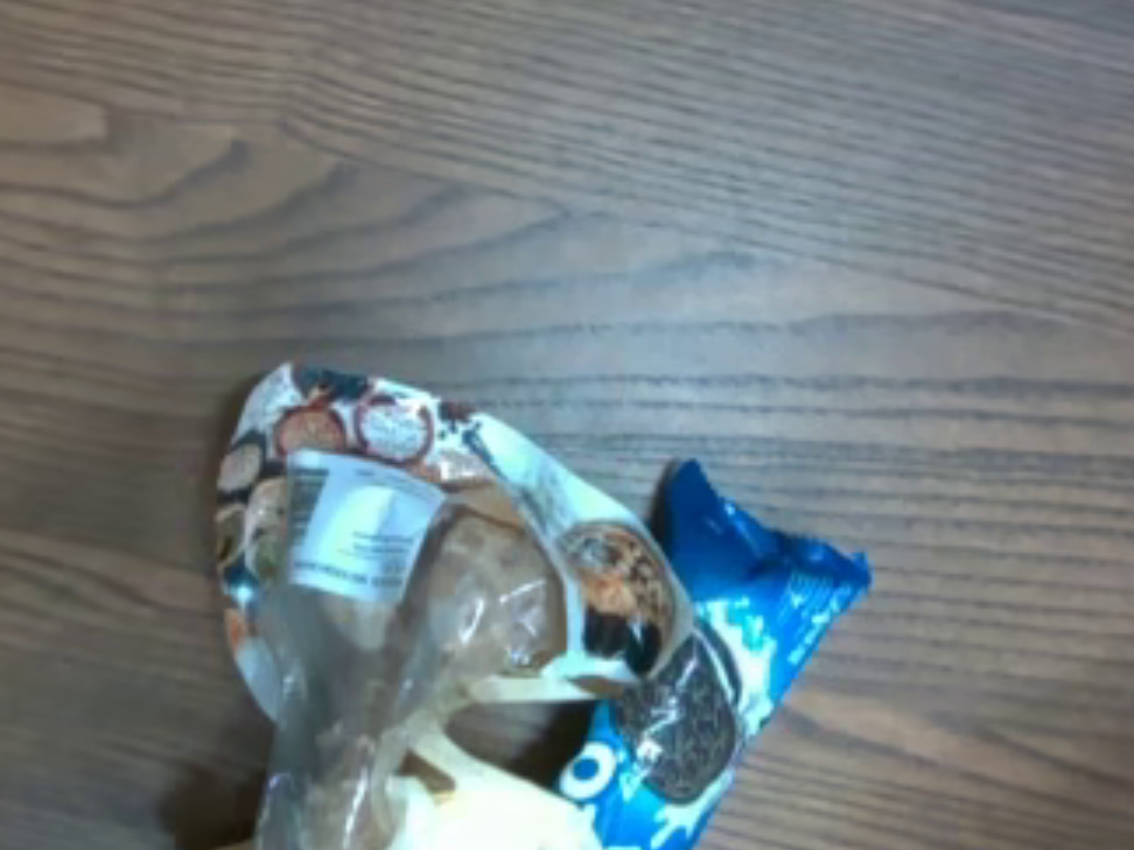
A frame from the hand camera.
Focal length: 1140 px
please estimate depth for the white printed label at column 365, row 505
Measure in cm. It's roughly 28.9 cm from the lens.
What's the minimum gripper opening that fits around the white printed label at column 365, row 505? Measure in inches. That'd be about 1.3 in.
